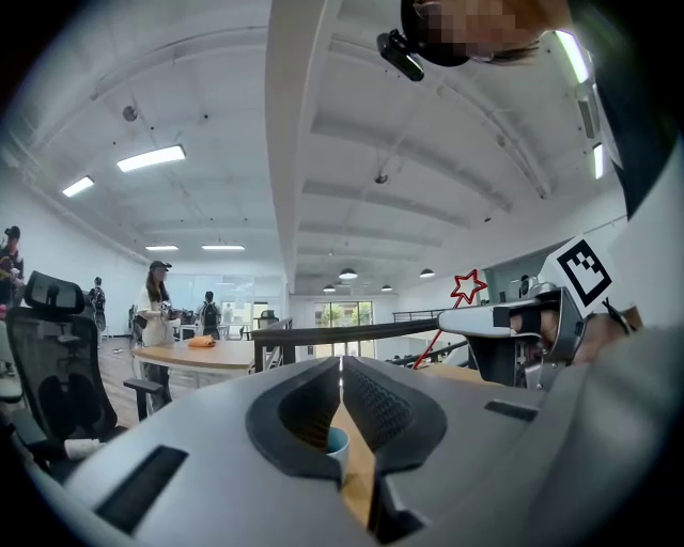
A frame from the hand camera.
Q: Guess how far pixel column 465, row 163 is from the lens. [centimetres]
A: About 246.4 centimetres from the camera.
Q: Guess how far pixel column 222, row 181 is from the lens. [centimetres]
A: About 275.1 centimetres from the camera.
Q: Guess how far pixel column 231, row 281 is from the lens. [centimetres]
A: About 493.4 centimetres from the camera.
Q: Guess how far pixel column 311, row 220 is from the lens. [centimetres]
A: About 467.4 centimetres from the camera.
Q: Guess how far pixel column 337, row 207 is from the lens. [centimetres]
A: About 415.9 centimetres from the camera.
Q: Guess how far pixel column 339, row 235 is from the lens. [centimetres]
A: About 533.0 centimetres from the camera.
